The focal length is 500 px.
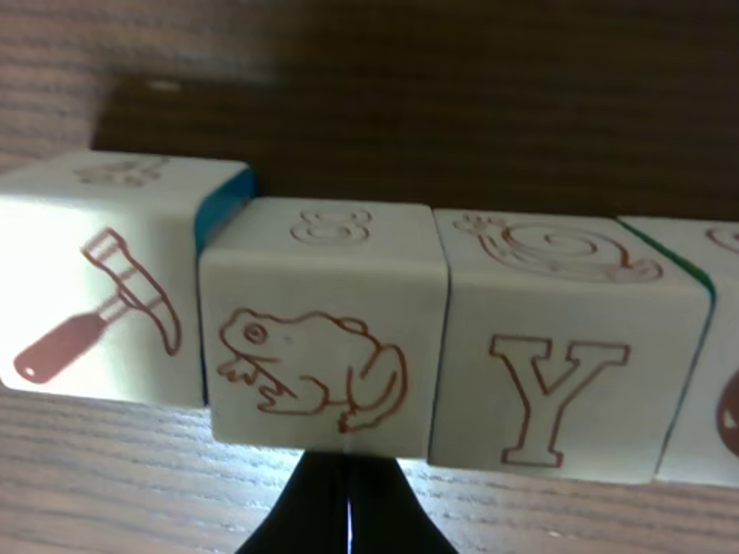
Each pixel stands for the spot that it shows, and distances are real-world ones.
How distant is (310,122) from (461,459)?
5.6 centimetres

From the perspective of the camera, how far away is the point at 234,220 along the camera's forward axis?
0.071 meters

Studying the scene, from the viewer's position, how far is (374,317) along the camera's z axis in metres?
0.061

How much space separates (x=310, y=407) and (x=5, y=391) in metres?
0.081

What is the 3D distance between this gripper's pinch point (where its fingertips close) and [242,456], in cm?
2.5

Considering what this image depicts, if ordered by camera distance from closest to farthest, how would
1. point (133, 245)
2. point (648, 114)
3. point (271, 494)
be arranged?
point (133, 245), point (648, 114), point (271, 494)

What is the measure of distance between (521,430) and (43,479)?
0.110m

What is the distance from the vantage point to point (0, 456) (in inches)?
4.33

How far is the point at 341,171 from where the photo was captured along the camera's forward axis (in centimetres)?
8.4

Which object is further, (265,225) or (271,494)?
(271,494)

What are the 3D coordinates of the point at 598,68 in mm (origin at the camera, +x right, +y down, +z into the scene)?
(34, -31, 77)

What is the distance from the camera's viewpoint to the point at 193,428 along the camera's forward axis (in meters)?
0.105

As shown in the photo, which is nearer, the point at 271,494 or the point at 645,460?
the point at 645,460

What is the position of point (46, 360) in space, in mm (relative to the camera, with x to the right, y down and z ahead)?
(-44, 11, 65)

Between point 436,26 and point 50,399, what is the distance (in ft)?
0.347

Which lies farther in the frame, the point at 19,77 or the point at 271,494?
the point at 271,494

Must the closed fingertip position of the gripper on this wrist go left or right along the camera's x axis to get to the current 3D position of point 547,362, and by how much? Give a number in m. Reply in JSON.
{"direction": "right", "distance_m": 0.028}

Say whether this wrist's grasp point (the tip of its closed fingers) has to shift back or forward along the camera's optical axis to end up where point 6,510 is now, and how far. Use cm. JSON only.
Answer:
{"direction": "forward", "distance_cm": 2.2}

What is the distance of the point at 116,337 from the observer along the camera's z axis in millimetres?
63

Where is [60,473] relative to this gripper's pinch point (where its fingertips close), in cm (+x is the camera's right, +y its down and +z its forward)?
(-6.6, 1.1, 1.6)

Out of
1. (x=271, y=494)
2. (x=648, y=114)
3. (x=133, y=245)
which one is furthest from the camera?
(x=271, y=494)

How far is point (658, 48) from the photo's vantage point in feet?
0.248

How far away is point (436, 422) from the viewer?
66 mm

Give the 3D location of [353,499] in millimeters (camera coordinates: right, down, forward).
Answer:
(-2, 29, 66)

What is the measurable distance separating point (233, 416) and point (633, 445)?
2.07 inches

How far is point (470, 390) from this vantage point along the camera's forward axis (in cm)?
6.4

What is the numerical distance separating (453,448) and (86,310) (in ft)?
0.169
